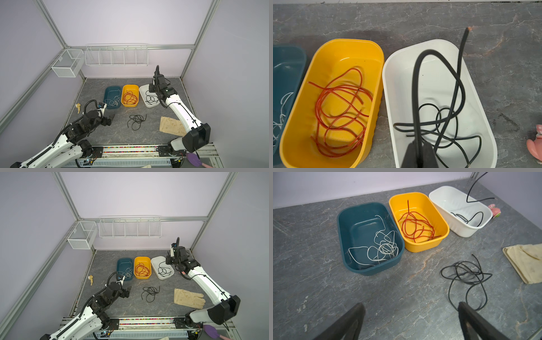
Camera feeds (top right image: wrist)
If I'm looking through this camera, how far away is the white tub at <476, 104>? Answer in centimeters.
29.6
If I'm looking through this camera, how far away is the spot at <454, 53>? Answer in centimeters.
33.3
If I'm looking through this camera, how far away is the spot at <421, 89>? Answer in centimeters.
37.8
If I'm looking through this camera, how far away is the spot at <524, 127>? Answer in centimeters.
32.5
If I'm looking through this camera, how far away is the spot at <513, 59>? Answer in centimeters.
36.2
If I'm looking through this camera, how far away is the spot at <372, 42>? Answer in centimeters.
36.1
